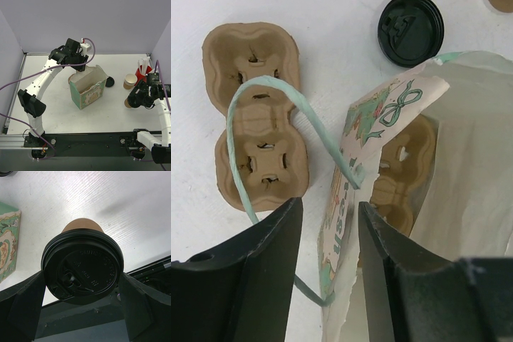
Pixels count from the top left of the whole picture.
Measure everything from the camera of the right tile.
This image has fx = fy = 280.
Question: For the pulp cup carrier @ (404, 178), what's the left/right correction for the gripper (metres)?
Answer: 0.092 metres right

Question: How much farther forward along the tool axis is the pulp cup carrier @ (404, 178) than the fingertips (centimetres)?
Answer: 15.5 centimetres

